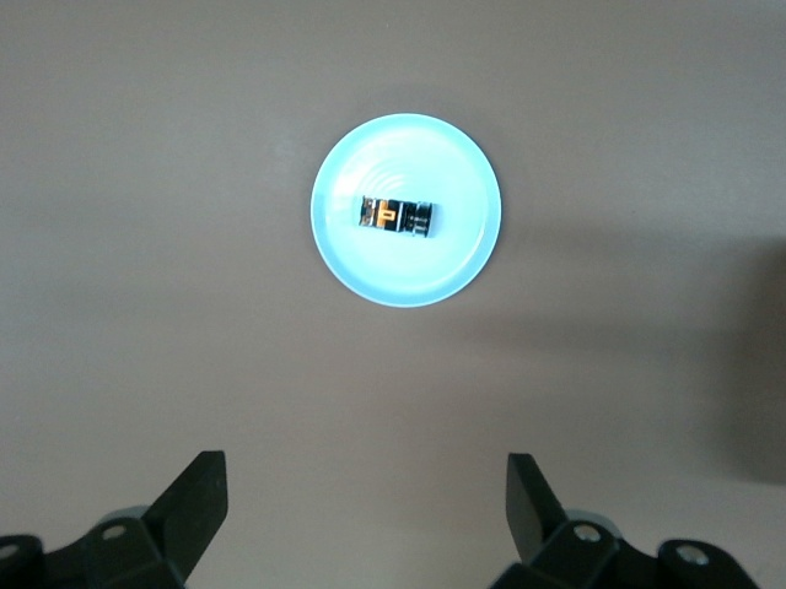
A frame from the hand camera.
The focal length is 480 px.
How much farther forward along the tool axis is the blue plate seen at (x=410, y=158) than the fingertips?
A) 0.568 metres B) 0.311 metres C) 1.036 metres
B
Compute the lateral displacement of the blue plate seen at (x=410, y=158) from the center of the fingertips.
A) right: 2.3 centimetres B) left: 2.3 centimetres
A
